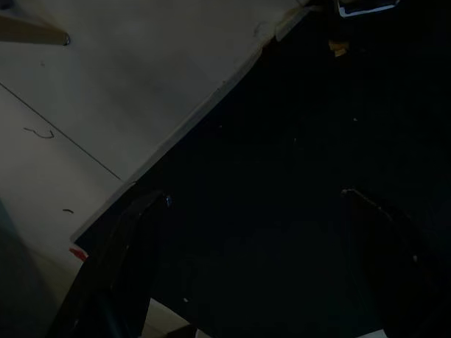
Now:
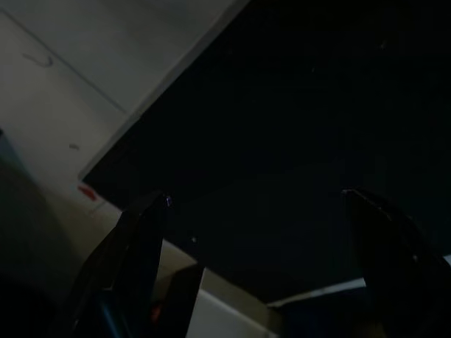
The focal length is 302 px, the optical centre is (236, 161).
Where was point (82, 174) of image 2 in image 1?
[74, 236]
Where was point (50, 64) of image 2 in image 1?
[51, 137]
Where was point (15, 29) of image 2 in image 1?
[22, 107]
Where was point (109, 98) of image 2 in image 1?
[105, 166]
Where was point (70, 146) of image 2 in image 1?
[64, 209]
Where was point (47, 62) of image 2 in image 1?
[48, 135]
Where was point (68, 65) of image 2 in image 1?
[68, 138]
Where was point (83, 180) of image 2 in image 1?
[75, 242]
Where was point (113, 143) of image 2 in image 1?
[107, 207]
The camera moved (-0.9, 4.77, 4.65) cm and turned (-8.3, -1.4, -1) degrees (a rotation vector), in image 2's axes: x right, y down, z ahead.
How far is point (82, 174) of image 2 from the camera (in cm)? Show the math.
In image 1: (74, 236)
Lens distortion: small
Corrected for the turn = (74, 236) rotated by (8.3, 1.4, 1) degrees = (86, 188)
Parallax in y = 188 - 174 = 14 px
Pixels from centre = 188 - 161 = 27 px
Depth = (focal length * move down - pixels from centre * move ahead) / parallax = (302 * 4.77 - 27 * 4.65) / 14 = (1440.54 - 125.55) / 14 = 1314.99 / 14 = 93.9 cm
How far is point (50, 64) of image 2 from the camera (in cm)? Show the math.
In image 1: (51, 137)
Lens distortion: small
Corrected for the turn = (51, 137) rotated by (8.3, 1.4, 1) degrees = (58, 90)
Parallax in y = 90 - 64 = 26 px
Pixels from centre = 90 - 161 = -71 px
Depth = (focal length * move down - pixels from centre * move ahead) / parallax = (302 * 4.77 - (-71) * 4.65) / 26 = (1440.54 - (-330.15)) / 26 = 1770.69 / 26 = 68.1 cm
